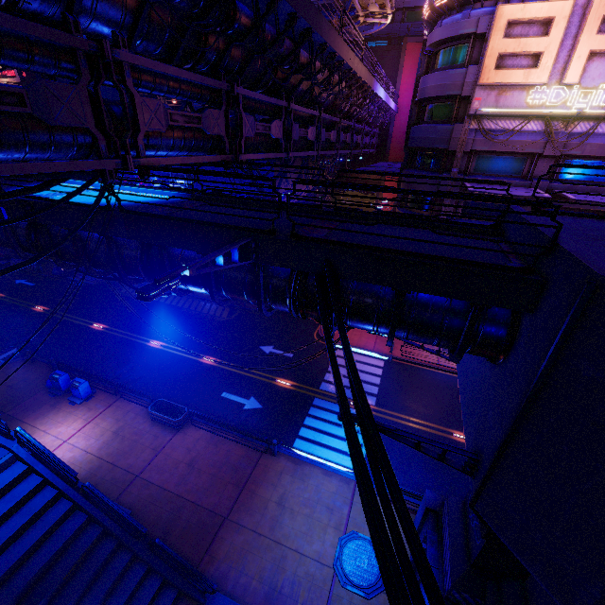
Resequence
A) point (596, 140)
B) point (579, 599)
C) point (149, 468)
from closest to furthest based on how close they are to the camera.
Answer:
point (579, 599) < point (149, 468) < point (596, 140)

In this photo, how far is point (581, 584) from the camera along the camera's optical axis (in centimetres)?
482

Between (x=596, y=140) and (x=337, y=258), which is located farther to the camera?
(x=596, y=140)

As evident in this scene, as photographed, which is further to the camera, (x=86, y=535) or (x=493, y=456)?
(x=86, y=535)

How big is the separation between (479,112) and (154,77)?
18.6 metres

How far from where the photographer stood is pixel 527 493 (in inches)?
212

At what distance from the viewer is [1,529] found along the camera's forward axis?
9836 mm

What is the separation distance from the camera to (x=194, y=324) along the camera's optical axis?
27156mm

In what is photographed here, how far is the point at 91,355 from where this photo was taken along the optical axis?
2278cm

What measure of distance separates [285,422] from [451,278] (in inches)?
591

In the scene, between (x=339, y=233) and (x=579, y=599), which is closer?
(x=579, y=599)

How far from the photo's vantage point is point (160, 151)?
9109mm

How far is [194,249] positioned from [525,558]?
956cm

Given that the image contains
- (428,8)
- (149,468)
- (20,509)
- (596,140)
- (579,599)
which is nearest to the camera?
(579,599)

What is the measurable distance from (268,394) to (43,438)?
40.6ft

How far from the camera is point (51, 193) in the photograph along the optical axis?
11.2 meters

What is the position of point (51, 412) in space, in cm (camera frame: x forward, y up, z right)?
(1784, -650, -1480)

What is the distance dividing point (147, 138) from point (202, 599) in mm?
15269

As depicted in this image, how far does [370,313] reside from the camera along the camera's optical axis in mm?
7223

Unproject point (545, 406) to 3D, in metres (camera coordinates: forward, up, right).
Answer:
(4.88, -1.67, 3.93)

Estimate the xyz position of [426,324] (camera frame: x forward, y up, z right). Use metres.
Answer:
(6.84, -0.50, 2.81)

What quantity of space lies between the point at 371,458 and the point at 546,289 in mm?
4244

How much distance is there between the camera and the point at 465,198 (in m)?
5.44
